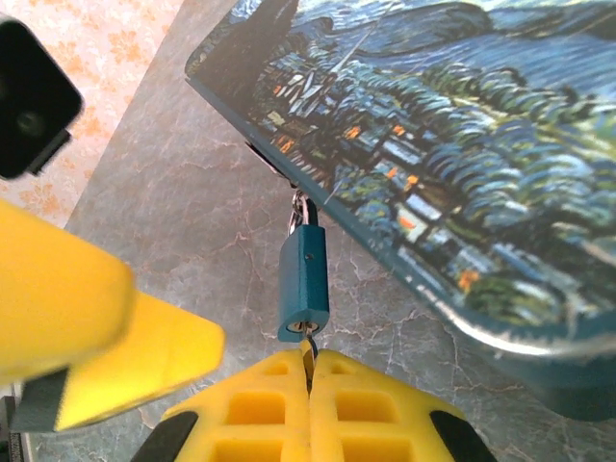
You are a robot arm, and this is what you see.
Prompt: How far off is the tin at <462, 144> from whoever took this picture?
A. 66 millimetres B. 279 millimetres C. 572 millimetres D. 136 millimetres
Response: A

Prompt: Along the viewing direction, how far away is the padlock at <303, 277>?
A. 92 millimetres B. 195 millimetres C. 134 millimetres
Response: A

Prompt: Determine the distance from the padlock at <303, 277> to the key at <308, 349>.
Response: 17 millimetres

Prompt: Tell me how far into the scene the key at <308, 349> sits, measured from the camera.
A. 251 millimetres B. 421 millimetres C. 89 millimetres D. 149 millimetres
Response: C

